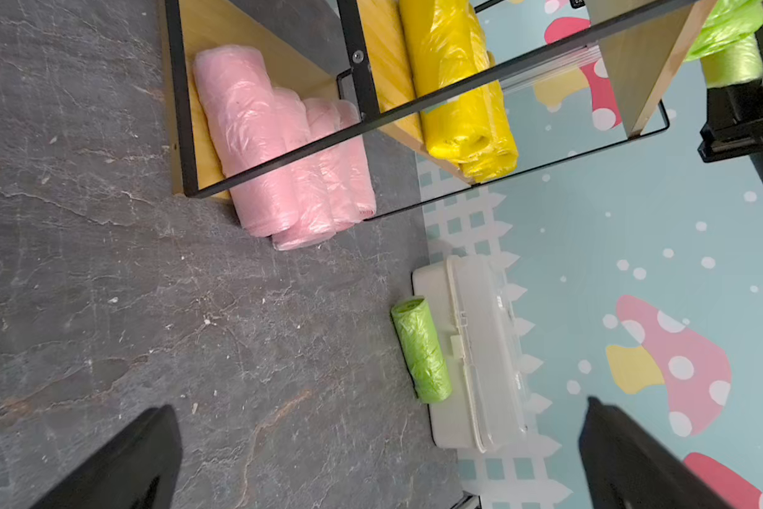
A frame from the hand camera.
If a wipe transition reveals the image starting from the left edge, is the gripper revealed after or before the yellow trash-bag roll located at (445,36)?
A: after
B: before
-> B
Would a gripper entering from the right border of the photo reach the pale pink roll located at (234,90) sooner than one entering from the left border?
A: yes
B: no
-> B
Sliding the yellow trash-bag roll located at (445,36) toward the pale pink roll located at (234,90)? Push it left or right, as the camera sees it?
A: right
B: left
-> B
